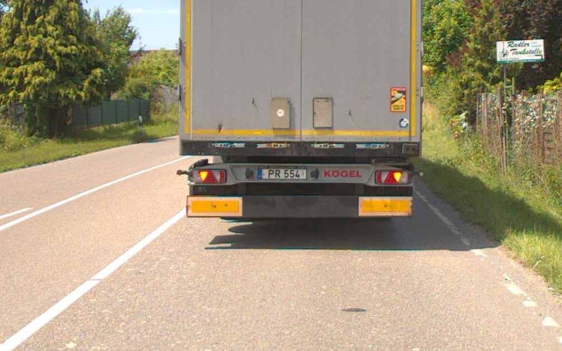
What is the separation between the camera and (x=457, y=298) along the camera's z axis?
7.18 meters

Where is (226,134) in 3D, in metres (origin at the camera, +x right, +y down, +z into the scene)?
(-0.56, -0.40, 9.35)

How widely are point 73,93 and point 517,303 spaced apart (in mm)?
29912

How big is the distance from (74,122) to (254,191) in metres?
30.5

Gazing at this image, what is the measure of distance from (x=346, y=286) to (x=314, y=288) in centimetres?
27

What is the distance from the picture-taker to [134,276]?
825 cm

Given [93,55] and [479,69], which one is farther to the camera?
[93,55]

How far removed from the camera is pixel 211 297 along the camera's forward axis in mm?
7319

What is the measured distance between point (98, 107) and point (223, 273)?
29.2 m

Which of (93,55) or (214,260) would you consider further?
(93,55)

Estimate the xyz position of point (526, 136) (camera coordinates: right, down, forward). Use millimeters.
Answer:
(4577, -672, 16539)

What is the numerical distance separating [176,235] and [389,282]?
3.53 meters

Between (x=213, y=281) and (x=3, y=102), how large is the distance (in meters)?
28.6

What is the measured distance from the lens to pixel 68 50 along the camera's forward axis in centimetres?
3499

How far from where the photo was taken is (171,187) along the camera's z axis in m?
16.8

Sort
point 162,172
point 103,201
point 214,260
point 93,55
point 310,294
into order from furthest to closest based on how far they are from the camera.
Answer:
point 93,55, point 162,172, point 103,201, point 214,260, point 310,294

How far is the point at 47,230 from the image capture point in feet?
36.7

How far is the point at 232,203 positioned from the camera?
31.3 ft

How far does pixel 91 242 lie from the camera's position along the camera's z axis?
1029cm

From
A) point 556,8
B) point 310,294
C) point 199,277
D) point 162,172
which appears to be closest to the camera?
point 310,294

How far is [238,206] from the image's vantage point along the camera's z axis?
9.51 meters

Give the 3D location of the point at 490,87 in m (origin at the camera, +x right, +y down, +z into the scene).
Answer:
(5.53, -2.20, 23.52)

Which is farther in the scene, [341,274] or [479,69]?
[479,69]
